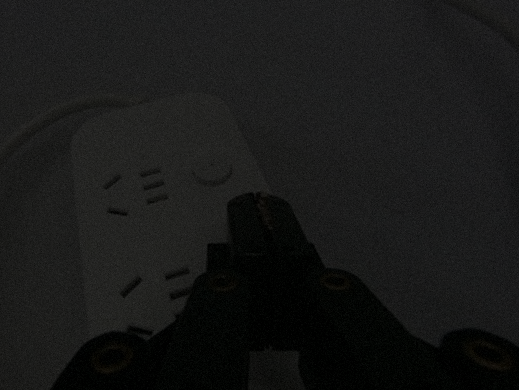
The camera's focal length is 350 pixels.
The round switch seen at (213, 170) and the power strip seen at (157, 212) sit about 25 mm from each other.
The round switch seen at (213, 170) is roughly 14 mm across.
